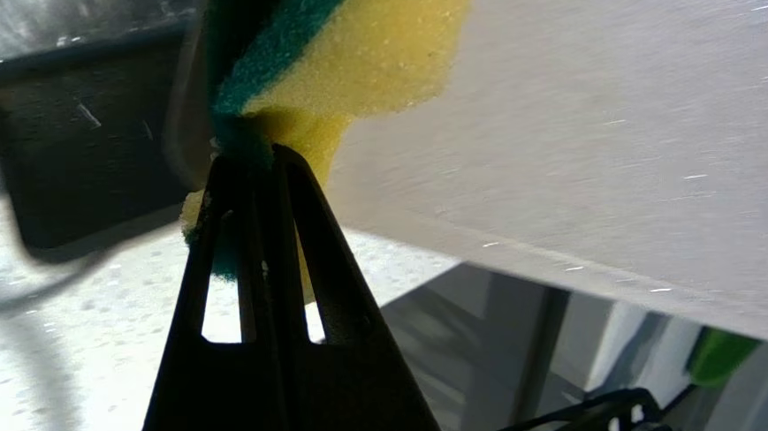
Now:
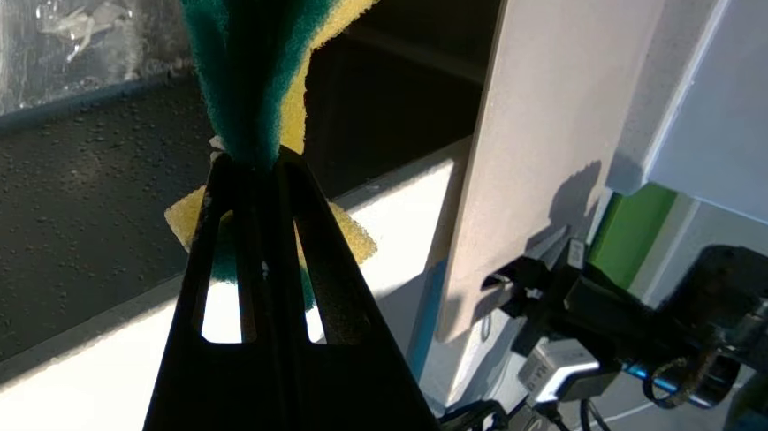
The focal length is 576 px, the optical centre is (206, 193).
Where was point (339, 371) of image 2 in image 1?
on the gripper
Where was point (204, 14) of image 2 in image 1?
moved
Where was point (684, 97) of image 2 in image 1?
out of view
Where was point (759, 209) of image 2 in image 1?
out of view
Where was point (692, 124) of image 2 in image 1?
out of view
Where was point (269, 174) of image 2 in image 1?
on the gripper
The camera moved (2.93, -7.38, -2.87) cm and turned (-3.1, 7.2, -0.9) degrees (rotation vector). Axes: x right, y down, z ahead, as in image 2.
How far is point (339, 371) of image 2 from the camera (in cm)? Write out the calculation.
In image 1: it moves with the camera, so can't triangulate
Depth ~ 7.9 cm
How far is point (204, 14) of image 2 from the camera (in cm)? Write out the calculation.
In image 1: it moved, so can't triangulate
Depth ~ 10.8 cm
